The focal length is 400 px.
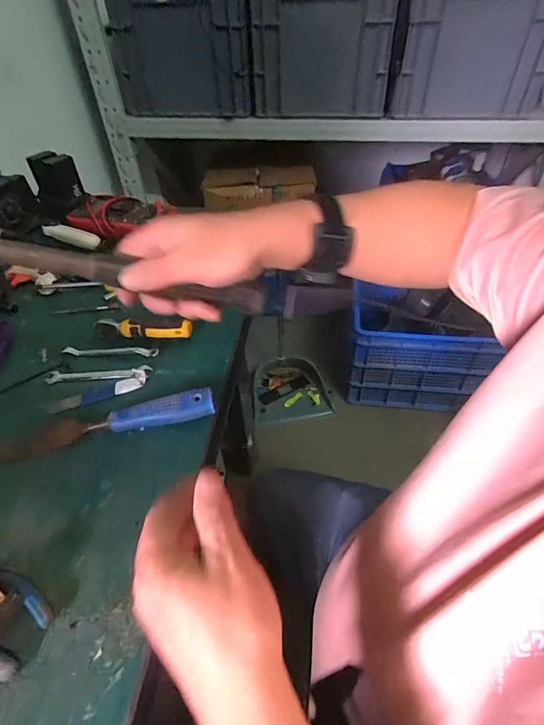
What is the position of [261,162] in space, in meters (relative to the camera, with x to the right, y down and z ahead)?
(-0.040, -0.771, 1.539)

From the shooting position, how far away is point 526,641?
7.86 inches

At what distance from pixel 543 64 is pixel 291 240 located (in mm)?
1329

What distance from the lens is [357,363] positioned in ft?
4.247

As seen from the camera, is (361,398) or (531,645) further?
(361,398)

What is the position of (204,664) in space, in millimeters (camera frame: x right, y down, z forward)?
(-31, 138, 182)

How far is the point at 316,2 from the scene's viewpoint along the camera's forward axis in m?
1.119

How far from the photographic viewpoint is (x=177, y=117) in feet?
4.459

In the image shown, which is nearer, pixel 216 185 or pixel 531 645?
pixel 531 645

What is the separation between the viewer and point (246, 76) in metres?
1.309

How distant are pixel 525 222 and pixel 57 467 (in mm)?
445

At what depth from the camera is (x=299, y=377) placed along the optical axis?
153.2 cm

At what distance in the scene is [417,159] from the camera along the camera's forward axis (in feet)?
5.985

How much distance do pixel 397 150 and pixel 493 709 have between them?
195.7cm

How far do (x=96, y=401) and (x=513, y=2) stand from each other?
1448mm

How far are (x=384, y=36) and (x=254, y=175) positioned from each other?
64.4cm

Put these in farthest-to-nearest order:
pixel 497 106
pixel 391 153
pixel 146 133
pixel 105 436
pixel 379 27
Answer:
pixel 391 153 > pixel 146 133 > pixel 497 106 > pixel 379 27 > pixel 105 436

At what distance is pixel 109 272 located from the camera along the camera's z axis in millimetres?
290

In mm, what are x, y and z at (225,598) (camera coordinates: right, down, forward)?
(-23, 115, 194)

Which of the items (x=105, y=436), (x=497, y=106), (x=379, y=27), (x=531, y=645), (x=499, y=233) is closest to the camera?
(x=531, y=645)

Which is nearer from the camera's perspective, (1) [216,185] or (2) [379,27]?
(2) [379,27]

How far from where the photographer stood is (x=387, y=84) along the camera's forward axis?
1.201 m

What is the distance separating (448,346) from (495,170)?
1.003 metres
